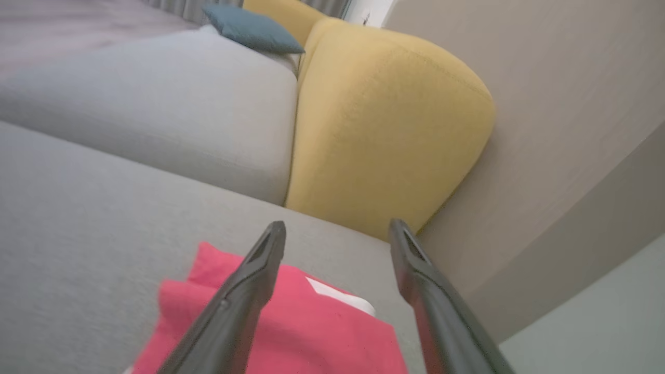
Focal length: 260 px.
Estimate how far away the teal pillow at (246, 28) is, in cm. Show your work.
True size ≈ 53.9 cm
Edges: (206, 16), (302, 46)
Size in the image = √((302 - 206)² + (46 - 16)²) = 101 px
Distance from the camera = focal length × true size / size in the image = 260 × 53.9 / 101 = 138.8 cm
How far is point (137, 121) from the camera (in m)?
0.468
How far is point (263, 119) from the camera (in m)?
0.684
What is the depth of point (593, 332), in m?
0.409
